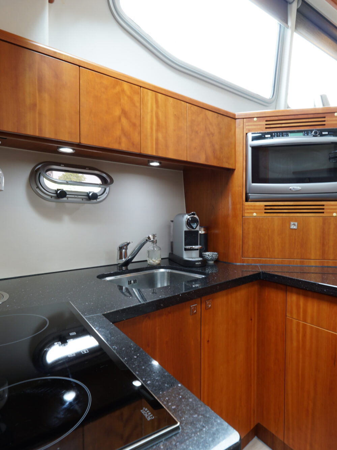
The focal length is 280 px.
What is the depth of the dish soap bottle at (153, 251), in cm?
145.6
